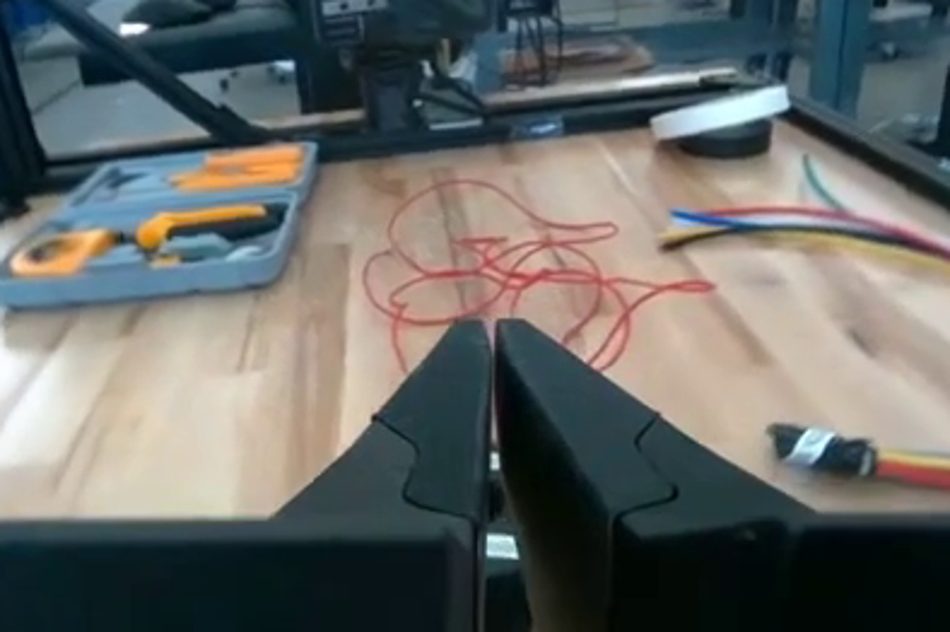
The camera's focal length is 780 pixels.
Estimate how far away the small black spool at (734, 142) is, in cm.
63.1
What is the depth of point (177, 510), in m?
0.339
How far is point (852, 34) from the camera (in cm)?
262.7
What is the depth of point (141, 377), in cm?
43.8
